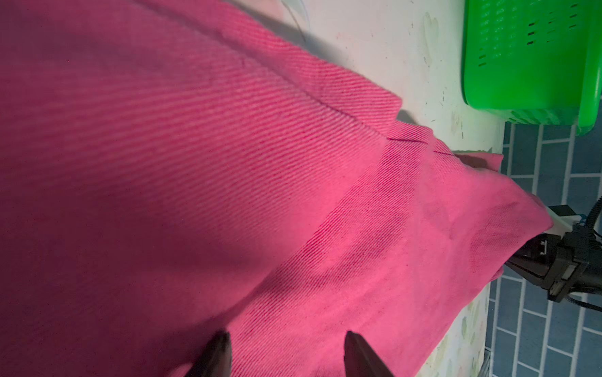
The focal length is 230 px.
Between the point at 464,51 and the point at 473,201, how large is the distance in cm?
16.2

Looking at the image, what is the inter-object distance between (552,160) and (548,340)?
1.207ft

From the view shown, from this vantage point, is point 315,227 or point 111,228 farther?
point 315,227

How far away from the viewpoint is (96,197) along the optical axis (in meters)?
0.060

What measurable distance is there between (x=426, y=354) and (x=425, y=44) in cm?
29.2

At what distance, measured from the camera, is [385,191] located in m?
0.146

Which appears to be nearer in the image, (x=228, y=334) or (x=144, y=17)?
(x=144, y=17)

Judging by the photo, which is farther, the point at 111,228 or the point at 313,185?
the point at 313,185

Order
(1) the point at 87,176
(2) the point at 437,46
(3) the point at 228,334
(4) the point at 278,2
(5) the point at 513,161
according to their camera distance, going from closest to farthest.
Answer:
(1) the point at 87,176
(3) the point at 228,334
(4) the point at 278,2
(2) the point at 437,46
(5) the point at 513,161

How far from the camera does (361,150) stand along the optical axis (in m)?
0.119

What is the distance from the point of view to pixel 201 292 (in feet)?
0.259

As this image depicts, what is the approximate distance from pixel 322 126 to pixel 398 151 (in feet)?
0.252

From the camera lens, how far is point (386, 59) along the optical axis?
0.172 m

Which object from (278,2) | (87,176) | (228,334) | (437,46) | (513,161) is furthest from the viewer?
(513,161)

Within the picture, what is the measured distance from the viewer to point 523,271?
361 mm

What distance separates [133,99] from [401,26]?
193 millimetres

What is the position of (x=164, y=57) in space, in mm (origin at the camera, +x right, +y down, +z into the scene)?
(-40, -36, 68)

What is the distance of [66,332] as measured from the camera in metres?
0.057

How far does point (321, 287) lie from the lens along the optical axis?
0.116m

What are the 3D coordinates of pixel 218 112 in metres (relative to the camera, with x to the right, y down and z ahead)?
(-0.028, -0.023, 0.076)

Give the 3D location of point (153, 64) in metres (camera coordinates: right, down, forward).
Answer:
(-0.043, -0.033, 0.066)

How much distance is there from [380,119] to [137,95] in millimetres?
119

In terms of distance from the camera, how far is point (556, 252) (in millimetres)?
331
